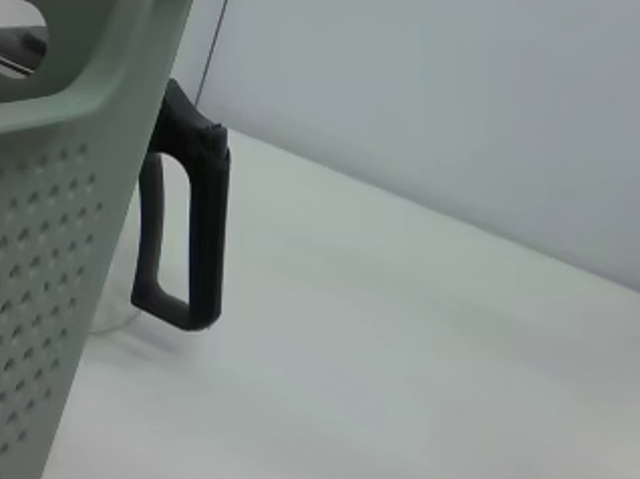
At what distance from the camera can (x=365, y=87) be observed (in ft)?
3.204

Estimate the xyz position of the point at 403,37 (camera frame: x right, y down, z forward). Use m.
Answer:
(0.065, -0.158, 0.957)

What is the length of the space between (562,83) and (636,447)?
1.178ft

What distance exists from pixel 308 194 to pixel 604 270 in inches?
9.12

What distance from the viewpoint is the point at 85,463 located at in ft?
1.480

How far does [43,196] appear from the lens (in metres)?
0.305

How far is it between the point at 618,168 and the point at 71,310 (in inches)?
25.20

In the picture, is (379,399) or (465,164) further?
(465,164)

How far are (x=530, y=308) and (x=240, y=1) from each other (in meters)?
0.367

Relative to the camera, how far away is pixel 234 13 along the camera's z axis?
1002 millimetres

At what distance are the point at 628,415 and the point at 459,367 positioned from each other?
0.095m

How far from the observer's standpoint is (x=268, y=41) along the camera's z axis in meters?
0.997

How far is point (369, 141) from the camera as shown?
98.4cm

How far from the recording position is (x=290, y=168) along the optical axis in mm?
960

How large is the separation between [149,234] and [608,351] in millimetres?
355

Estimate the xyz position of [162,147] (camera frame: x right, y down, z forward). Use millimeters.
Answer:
(-67, -39, 520)

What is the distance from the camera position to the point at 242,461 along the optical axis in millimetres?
491

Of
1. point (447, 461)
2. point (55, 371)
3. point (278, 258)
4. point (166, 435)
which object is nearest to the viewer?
point (55, 371)

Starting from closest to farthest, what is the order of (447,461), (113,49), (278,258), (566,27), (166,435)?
(113,49)
(166,435)
(447,461)
(278,258)
(566,27)

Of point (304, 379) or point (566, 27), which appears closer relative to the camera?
point (304, 379)

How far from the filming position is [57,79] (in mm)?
401

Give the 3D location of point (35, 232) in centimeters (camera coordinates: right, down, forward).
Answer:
(-7.3, -0.2, 30.9)

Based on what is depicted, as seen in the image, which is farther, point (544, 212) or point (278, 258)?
point (544, 212)
